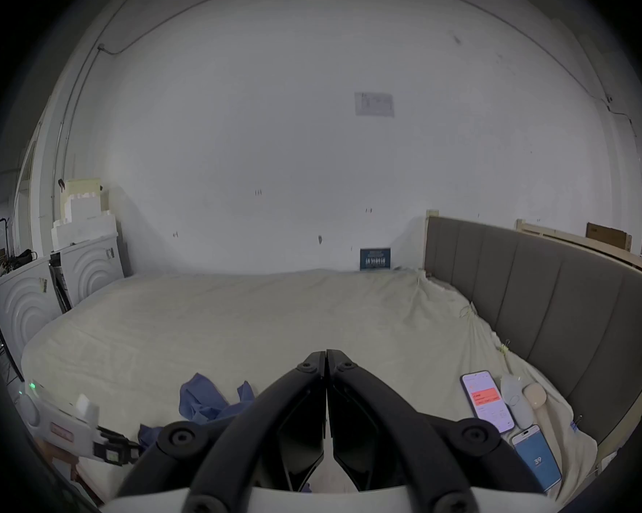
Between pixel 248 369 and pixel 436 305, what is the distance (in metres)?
0.61

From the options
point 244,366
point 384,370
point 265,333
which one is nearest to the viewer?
point 384,370

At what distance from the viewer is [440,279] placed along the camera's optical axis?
814 mm

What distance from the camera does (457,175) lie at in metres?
0.99

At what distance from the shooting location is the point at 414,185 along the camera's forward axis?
3.393 ft

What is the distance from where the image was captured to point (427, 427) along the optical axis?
0.04 m

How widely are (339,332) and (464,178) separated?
115.1 centimetres

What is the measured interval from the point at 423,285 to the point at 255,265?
91.5 centimetres

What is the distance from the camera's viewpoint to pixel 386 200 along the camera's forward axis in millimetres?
1066

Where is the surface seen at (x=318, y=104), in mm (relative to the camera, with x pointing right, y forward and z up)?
(-22, 955, 853)

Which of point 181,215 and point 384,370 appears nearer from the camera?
point 384,370

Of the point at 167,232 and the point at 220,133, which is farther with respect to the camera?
the point at 167,232

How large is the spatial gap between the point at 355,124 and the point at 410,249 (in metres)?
0.77

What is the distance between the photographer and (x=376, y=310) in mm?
647

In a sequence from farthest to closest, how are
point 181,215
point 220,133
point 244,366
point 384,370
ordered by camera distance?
point 181,215
point 220,133
point 244,366
point 384,370

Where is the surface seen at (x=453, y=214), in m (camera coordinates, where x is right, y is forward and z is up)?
(0.791, 1.052, 0.257)

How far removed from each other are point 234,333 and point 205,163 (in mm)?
1043

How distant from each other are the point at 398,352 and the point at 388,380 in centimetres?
9.3

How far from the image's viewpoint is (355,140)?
3.276 ft

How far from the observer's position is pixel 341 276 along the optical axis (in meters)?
1.03

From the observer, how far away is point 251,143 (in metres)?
1.03

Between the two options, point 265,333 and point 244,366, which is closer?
point 244,366

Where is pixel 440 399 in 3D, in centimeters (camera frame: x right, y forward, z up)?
(22.7, 28.9, -27.5)
